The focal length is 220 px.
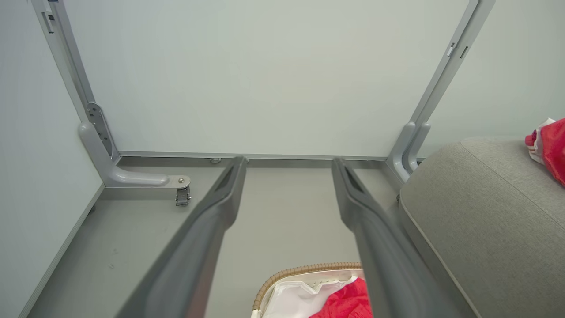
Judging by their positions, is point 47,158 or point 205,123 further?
point 205,123

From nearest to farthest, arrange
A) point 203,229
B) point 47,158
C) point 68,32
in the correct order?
point 203,229 → point 47,158 → point 68,32

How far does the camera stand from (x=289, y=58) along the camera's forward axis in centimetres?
57.3

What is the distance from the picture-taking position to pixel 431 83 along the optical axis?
0.68 metres

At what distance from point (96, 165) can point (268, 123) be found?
481mm

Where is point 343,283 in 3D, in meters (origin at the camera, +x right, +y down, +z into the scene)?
(0.122, 0.235, 0.431)

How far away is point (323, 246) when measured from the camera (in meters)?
0.62

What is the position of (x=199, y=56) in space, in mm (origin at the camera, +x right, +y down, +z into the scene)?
(-217, -288, 539)

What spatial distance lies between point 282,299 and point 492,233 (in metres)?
0.41

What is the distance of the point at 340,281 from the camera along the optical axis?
43.6 centimetres

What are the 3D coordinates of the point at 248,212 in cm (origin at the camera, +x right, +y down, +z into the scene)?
(-11.2, 14.0, 67.3)

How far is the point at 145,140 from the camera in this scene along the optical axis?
26.11 inches

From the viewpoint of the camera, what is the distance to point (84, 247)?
1.686 feet

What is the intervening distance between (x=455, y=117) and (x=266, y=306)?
0.90 meters

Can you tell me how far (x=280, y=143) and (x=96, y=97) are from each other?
21.49 inches

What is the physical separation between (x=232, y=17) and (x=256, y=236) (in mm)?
571

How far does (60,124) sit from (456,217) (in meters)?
0.86

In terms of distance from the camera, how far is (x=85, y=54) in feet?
1.62

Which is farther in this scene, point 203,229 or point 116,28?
point 116,28

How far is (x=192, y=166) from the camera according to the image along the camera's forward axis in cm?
78.8

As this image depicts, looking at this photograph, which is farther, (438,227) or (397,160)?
(397,160)

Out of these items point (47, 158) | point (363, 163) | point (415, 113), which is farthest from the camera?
point (363, 163)

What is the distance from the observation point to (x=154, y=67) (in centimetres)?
53.8
